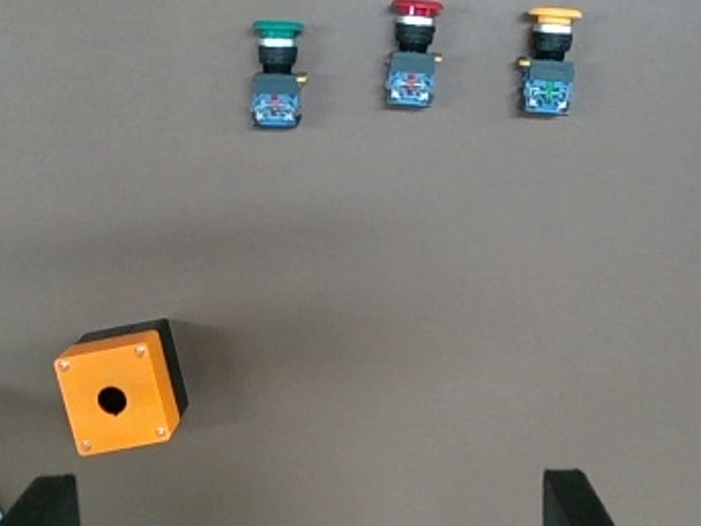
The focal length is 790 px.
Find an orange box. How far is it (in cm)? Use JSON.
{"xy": [121, 378], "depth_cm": 58.1}
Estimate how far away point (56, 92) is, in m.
0.613
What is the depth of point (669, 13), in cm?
59.7
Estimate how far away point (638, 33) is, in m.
0.600
